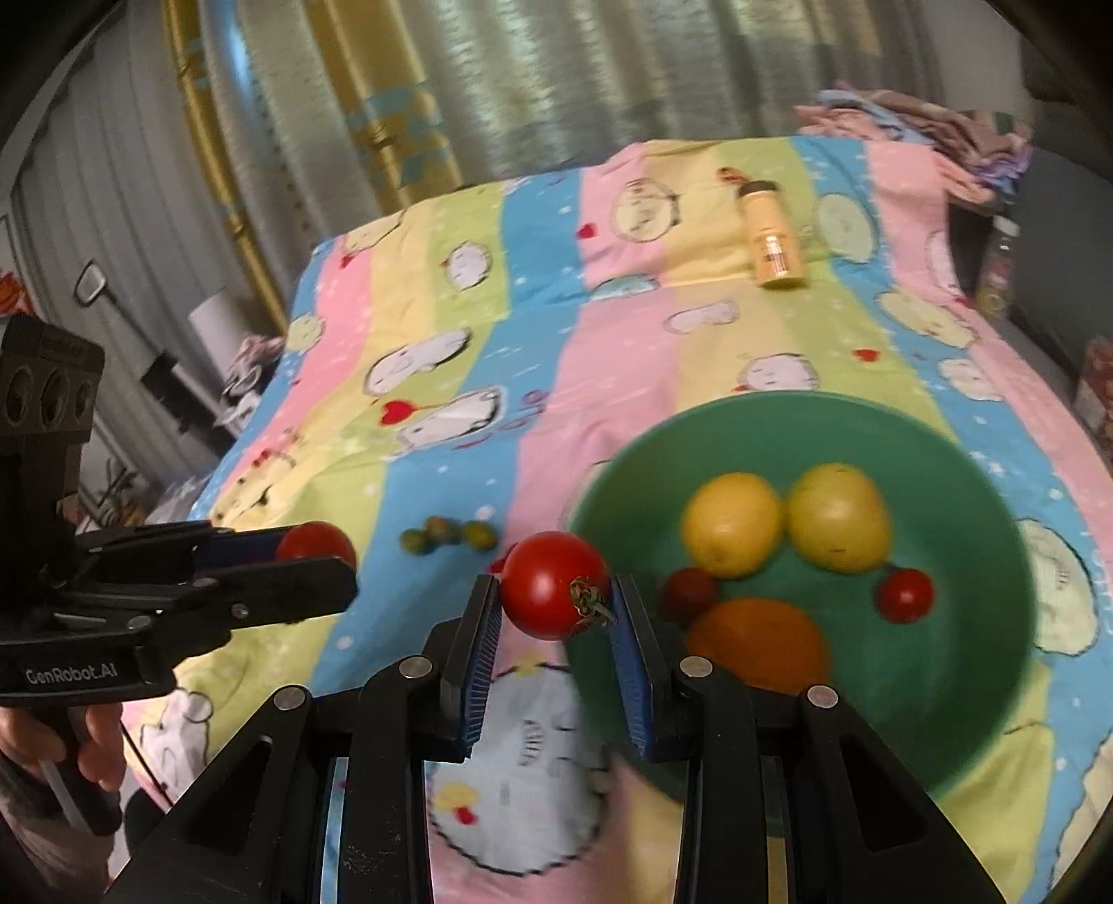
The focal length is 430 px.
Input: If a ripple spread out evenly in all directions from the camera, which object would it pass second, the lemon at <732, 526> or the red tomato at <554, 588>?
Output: the lemon
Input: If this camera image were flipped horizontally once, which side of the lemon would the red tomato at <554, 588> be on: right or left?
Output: right
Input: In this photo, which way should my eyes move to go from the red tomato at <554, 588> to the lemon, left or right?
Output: right
